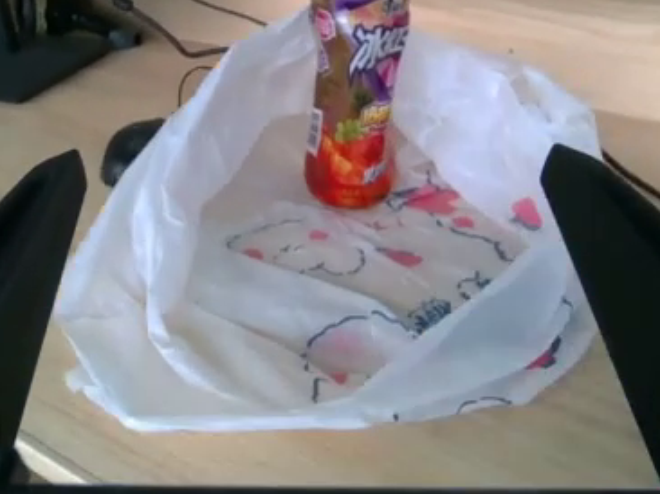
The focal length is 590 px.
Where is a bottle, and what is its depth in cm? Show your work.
Location: (357, 47)
Endpoints: (320, 37), (406, 38)
Apparent span = √((406 − 320)² + (38 − 37)²) = 86 px
Physical span ≈ 5.4 cm
Depth = focal length × physical span ÷ apparent span = 590 × 5.4 ÷ 86 = 37.0 cm
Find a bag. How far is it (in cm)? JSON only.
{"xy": [262, 316], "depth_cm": 32.8}
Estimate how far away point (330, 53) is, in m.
0.371
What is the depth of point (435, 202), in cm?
43.1
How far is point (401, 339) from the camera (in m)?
0.307
